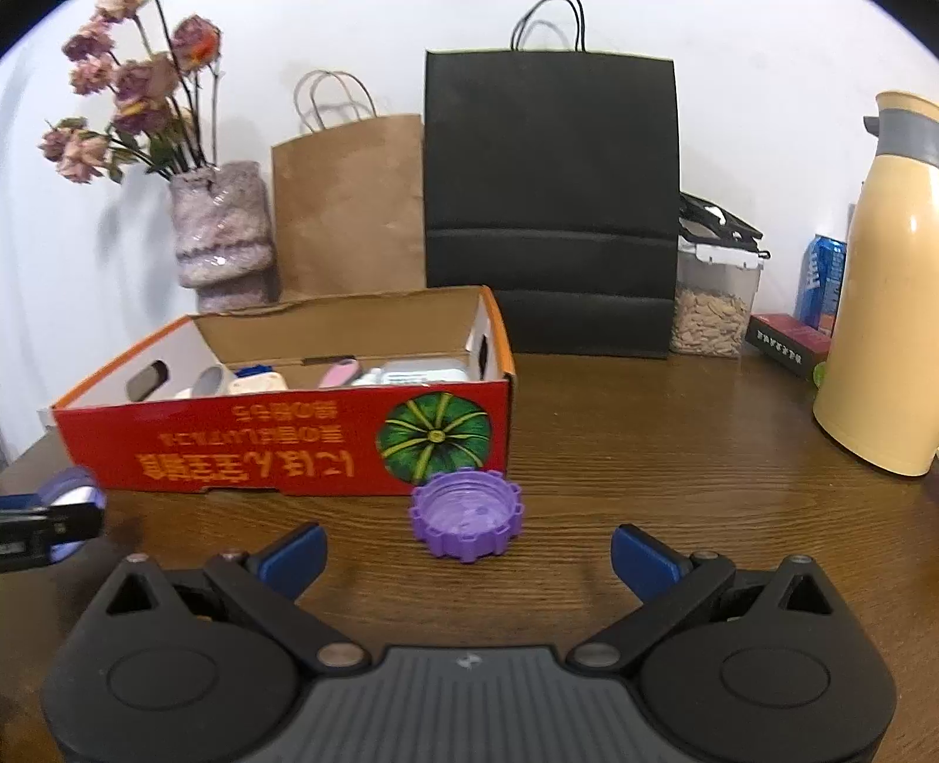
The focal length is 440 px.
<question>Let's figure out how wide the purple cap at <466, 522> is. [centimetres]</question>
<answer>5.4 cm</answer>
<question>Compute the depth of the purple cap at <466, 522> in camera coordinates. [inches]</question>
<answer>7.8 in</answer>
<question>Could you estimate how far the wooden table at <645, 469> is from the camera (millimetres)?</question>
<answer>265 mm</answer>
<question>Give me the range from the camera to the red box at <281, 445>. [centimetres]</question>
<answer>22.6 cm</answer>
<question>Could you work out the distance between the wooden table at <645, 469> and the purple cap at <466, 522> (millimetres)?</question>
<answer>133 mm</answer>
